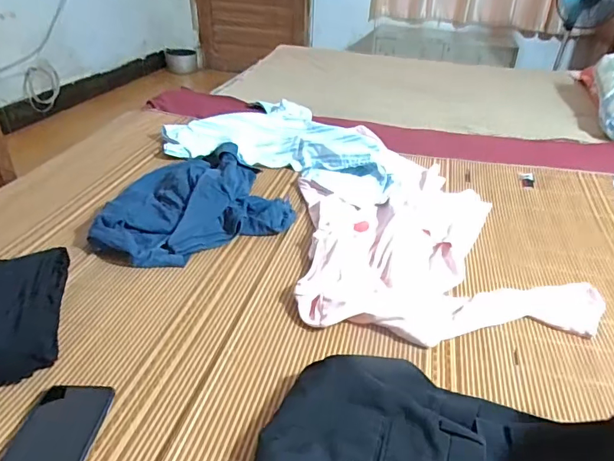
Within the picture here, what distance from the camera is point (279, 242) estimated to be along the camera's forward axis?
0.82 meters

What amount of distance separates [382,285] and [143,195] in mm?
463

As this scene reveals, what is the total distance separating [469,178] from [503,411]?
0.68 m

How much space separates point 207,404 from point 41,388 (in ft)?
0.61

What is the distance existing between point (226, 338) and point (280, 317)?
0.269ft

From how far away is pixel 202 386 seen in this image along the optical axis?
0.56 meters

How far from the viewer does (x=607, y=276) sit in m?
0.81

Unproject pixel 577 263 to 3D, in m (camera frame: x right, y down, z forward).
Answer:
(0.503, 0.062, 0.835)

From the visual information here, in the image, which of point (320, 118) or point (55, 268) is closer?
point (55, 268)

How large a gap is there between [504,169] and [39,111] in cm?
202.1

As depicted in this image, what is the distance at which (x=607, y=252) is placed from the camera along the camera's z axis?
869 mm

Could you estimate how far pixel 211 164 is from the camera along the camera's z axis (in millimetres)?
958

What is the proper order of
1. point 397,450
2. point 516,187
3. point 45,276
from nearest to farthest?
point 397,450
point 45,276
point 516,187

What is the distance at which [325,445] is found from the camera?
1.537ft

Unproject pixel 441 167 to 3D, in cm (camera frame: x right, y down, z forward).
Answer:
(33.2, -15.5, 112.2)

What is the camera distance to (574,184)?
107.3 cm

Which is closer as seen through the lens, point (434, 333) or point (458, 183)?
point (434, 333)

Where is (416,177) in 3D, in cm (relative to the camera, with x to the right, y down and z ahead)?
(25.5, -12.3, 106.5)

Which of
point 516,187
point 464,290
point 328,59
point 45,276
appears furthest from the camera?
point 328,59

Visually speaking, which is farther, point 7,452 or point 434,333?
point 434,333

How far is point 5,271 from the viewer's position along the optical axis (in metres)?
0.65

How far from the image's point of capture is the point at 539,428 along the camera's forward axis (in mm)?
494

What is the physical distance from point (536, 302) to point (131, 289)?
616 mm
